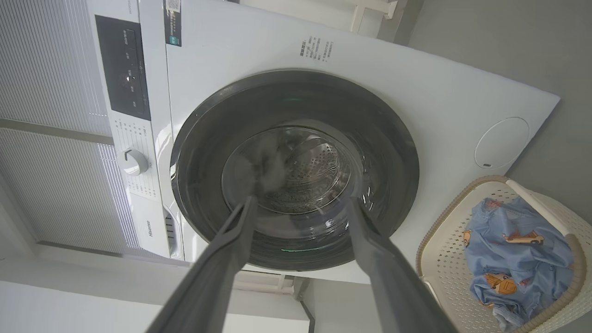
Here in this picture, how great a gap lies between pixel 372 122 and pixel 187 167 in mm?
320

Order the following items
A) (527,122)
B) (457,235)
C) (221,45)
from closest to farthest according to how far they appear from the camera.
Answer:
(221,45), (527,122), (457,235)

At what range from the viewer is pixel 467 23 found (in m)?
0.65

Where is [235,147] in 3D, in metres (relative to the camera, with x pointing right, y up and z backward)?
(-0.105, 0.036, -0.406)

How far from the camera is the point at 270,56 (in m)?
0.34

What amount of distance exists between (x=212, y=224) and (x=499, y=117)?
0.59 m

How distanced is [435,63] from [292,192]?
0.36m

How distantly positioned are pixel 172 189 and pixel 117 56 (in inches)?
9.24

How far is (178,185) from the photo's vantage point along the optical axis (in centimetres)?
41.3

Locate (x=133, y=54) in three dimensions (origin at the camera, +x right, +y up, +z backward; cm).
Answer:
(-24.6, 17.4, -33.9)

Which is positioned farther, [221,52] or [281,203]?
[281,203]

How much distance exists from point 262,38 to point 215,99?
0.366 feet

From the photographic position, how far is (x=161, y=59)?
34.0 centimetres

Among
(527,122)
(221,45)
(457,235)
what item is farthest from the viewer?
(457,235)

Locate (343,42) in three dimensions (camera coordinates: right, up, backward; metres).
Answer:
(0.073, 0.184, -0.328)

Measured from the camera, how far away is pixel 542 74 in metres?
0.42

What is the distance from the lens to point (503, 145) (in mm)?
418

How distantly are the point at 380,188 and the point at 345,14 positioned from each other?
3.044ft

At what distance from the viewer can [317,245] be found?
529 mm

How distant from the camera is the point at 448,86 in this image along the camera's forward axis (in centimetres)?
36.2

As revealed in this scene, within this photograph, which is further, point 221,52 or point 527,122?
point 527,122

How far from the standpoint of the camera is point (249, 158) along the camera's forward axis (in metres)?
0.45

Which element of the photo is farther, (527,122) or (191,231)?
(191,231)
